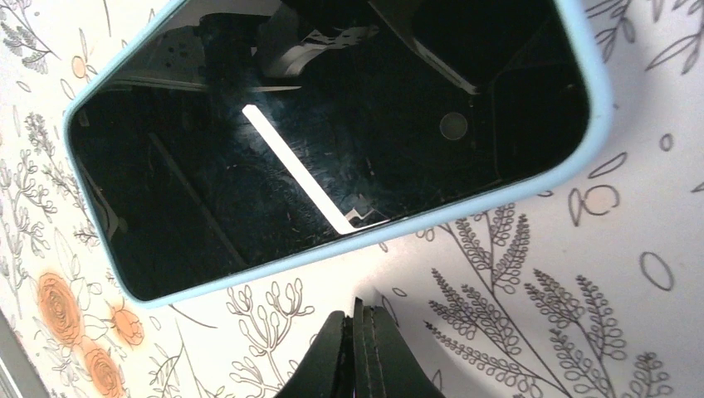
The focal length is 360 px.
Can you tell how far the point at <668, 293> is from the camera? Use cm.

roughly 6.6 cm

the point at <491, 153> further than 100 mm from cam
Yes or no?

no

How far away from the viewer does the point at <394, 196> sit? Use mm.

roughly 74 mm

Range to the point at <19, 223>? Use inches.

roughly 7.1 in

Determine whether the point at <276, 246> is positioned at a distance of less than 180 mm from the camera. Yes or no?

yes

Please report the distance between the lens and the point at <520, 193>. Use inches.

roughly 2.5 in

